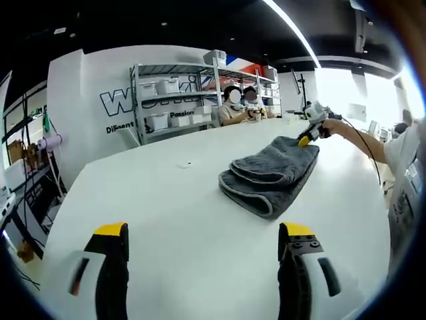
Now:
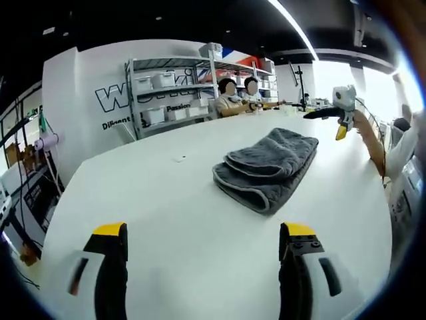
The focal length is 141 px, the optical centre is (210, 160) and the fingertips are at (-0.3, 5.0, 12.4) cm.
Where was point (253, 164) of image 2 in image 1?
[257, 172]
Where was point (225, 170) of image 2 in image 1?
[230, 177]
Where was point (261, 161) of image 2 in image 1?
[264, 169]
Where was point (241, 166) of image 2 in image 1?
[246, 173]
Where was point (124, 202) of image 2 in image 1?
[128, 206]
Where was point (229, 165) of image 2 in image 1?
[235, 172]
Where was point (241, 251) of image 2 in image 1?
[246, 253]
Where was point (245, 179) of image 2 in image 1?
[249, 185]
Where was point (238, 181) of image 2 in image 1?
[242, 187]
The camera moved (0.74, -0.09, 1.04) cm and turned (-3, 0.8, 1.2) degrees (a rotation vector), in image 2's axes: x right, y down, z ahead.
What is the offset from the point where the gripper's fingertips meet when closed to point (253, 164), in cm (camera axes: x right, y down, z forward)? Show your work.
Same point in image 1: (257, 172)
Lens distortion: small
With the camera's turn undone = (257, 172) rotated by (3, -0.8, -1.2) degrees = (255, 164)
Shift in x = 255 - 253 = 2 px, too small to triangulate
Estimated depth ≈ 27.8 cm
Right of the camera ≈ 8.9 cm
Down from the camera ≈ 0.7 cm
From the fingertips = (right, down, depth) - fingertips = (8.9, 0.7, 27.8) - (-0.3, 5.0, 12.4) = (9.2, -4.3, 15.4) cm
If I closed now, would that point be between the fingertips? no
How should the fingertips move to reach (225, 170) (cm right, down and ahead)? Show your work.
Same point in image 1: (230, 177)
Lens distortion: small
With the camera's turn undone = (230, 177) rotated by (3, -0.8, -1.2) degrees = (228, 169)
Shift in x = 228 - 225 = 3 px, too small to triangulate
Estimated depth ≈ 29.2 cm
Right of the camera = (x - centre x) · depth / focal length = (225 - 210) · 29.2 / 141 = 3.1 cm
Down from the camera = (y - centre y) · depth / focal length = (170 - 160) · 29.2 / 141 = 2.1 cm
From the fingertips = (right, down, depth) - fingertips = (3.1, 2.1, 29.2) - (-0.3, 5.0, 12.4) = (3.4, -2.9, 16.8) cm
If I closed now, would that point be between the fingertips? no
